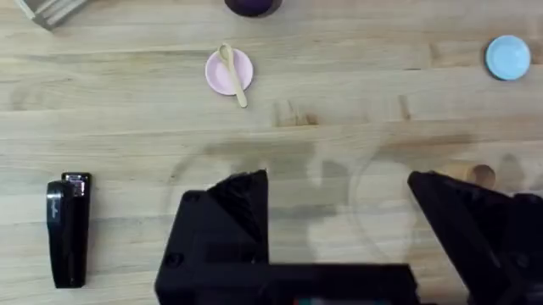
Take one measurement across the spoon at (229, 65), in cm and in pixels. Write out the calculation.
Real size ≈ 10.9 cm
Opposite edges: (223, 43), (241, 107)
Size in the image = √((241 - 223)² + (107 - 43)²) = 66 px
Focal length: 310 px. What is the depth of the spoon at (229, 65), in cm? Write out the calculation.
Depth = focal length × real size / size in the image = 310 × 10.9 / 66 = 51.2 cm
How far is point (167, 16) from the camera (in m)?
0.52
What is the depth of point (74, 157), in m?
0.51
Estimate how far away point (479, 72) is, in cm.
54.9
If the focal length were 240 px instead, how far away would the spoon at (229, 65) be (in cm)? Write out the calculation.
Depth = focal length × real size / size in the image = 240 × 10.9 / 66 = 39.6 cm
